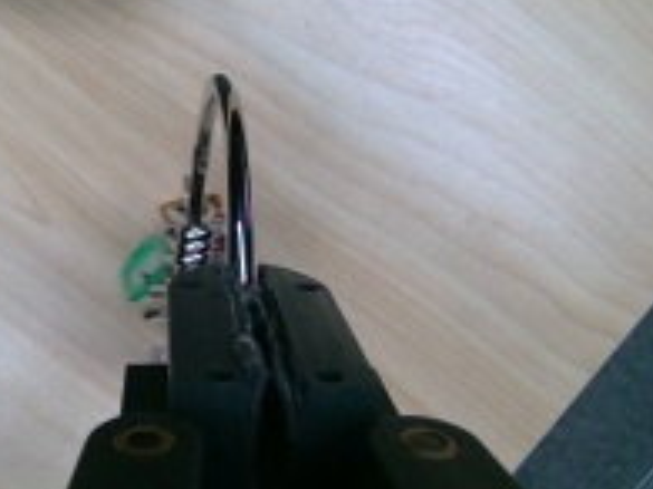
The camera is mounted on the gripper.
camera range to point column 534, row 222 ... 33.1 cm
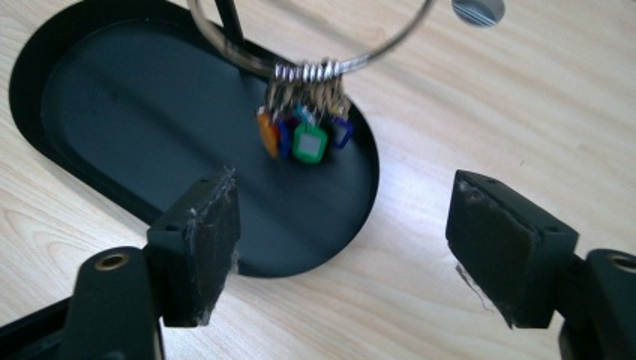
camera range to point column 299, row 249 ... 23.9 cm
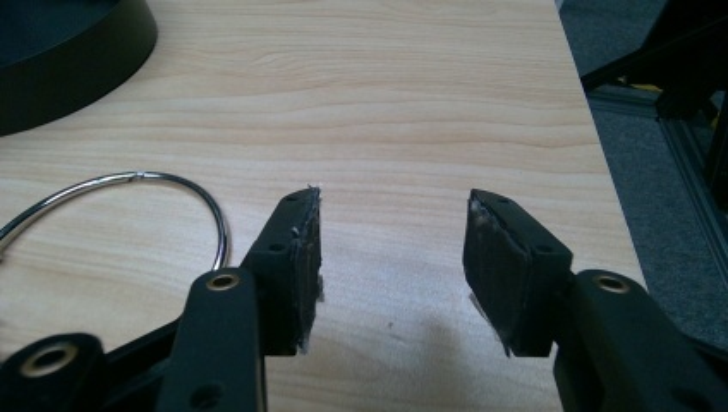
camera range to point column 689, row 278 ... 82.3 cm
